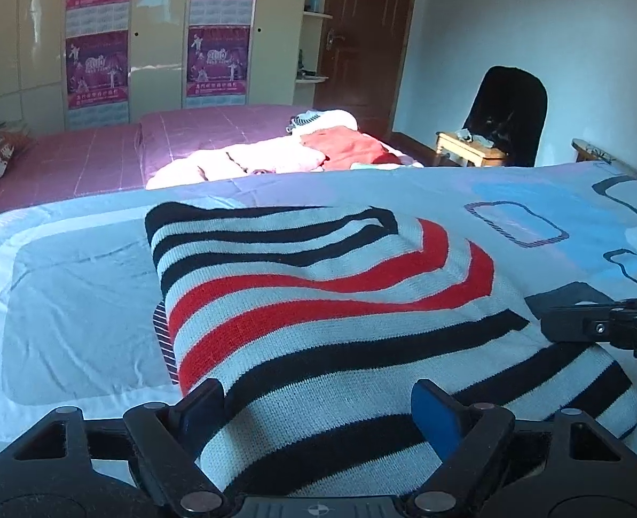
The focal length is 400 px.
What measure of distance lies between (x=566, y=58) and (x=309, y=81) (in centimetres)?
175.7

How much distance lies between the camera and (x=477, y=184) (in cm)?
58.4

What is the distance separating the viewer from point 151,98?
2.107 m

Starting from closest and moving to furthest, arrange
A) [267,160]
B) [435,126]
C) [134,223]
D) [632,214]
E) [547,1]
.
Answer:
[134,223]
[632,214]
[267,160]
[547,1]
[435,126]

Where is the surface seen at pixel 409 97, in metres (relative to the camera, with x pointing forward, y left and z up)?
(3.230, -0.785, 1.420)

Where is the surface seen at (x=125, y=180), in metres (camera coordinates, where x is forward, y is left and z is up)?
(1.151, 0.613, 0.260)

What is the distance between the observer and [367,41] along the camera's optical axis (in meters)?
2.911

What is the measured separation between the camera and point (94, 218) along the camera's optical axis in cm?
36.7

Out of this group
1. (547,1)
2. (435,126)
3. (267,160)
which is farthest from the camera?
(435,126)

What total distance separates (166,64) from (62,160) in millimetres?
1075

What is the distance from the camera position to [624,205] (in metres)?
0.640

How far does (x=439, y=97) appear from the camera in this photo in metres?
2.955

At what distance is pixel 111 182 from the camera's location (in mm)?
1140

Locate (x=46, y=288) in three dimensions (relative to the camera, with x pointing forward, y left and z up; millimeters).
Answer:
(269, 221, -20)

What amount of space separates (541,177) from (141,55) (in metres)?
2.170

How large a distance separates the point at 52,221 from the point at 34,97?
2.118 m

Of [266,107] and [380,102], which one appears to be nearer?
[266,107]

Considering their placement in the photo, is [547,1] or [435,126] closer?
[547,1]

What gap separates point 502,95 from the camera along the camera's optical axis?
7.529 ft

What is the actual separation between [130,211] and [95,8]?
2129mm

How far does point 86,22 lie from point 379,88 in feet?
7.792

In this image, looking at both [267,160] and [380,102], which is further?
[380,102]

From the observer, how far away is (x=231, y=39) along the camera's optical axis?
2126 millimetres
